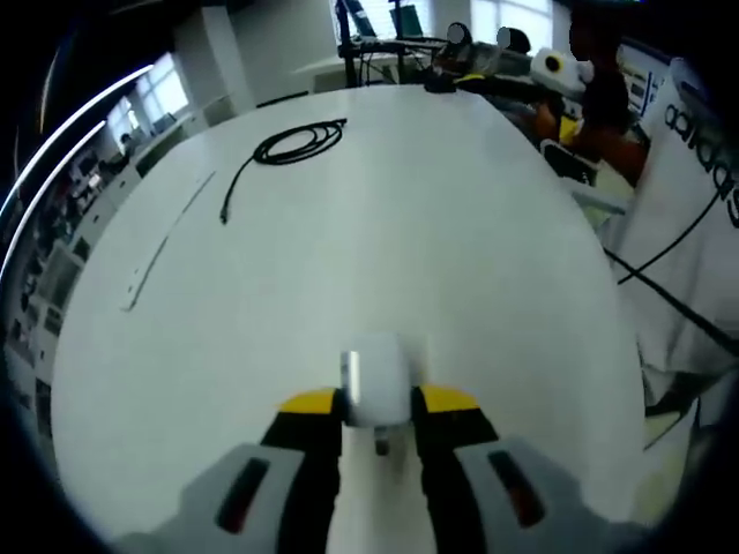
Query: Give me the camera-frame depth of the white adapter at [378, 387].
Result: 10.4 cm
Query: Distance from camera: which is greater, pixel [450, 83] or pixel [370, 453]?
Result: pixel [450, 83]
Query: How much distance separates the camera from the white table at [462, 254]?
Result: 18.9 cm
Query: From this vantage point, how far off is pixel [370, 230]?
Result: 21.6 cm
